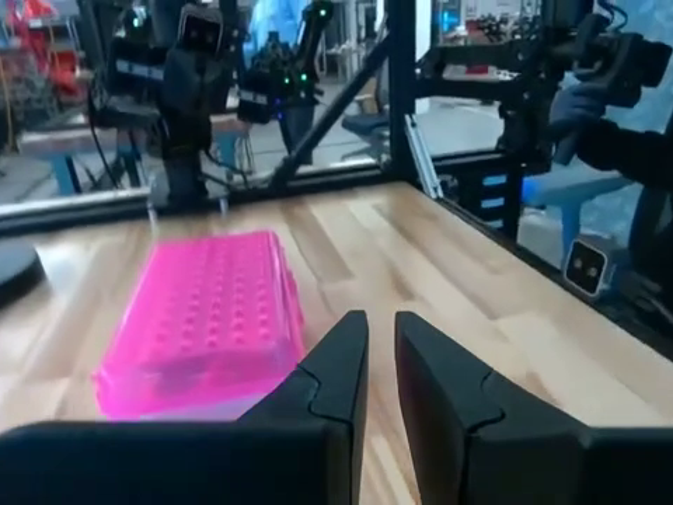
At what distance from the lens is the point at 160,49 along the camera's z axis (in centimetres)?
53.2

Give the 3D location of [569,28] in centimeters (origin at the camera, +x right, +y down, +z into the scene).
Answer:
(39.3, -37.7, 75.2)

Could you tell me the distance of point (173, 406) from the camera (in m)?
0.284

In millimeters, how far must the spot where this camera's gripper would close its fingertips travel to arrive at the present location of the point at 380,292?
346

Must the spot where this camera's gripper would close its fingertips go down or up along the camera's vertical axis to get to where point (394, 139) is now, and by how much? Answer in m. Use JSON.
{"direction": "up", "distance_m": 0.214}

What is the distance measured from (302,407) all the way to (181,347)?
0.246 metres

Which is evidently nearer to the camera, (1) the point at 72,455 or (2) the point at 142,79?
(1) the point at 72,455

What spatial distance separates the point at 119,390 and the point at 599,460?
0.291 metres

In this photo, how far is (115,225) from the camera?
0.693 metres

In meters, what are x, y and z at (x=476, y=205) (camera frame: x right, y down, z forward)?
(0.269, -0.090, 0.869)

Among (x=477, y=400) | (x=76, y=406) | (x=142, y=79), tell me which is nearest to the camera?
(x=477, y=400)

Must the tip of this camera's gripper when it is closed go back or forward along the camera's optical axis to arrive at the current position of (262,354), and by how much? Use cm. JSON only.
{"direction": "forward", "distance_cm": 17.7}

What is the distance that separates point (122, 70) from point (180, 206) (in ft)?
0.808

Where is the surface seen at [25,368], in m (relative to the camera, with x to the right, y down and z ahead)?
(-0.262, 0.098, 0.384)

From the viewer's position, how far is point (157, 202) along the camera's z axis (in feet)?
2.358

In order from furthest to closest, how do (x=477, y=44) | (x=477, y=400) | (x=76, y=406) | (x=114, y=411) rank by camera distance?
(x=477, y=44), (x=76, y=406), (x=114, y=411), (x=477, y=400)

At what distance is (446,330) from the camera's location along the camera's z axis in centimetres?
38.8

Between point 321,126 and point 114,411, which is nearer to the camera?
point 114,411

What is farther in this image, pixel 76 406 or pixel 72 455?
pixel 76 406

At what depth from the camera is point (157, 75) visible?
0.527m

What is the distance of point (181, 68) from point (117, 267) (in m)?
0.247

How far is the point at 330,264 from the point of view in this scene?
1.695 ft

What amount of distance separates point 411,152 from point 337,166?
146 millimetres

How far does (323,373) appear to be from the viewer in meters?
0.073

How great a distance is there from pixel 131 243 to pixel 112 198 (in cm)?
19.2

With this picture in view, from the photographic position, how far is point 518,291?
1.436ft

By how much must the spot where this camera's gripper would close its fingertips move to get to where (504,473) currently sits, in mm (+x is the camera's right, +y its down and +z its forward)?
(7, 5, -59)
